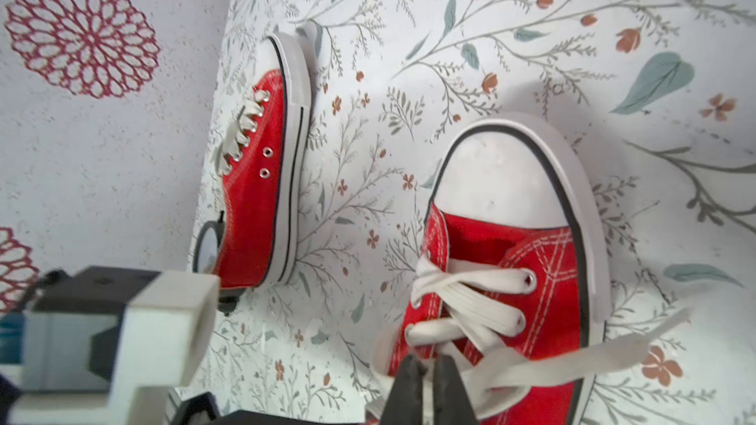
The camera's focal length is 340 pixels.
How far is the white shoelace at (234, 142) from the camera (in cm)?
31.4
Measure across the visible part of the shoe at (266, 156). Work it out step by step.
True size ≈ 30.8 cm
Edge pixels: (233, 309), (293, 38)
Size in pixels = sqrt((293 - 233)^2 + (309 - 38)^2) = 278 px
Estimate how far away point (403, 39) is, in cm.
28.2
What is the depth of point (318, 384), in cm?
29.5
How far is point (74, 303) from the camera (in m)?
0.11
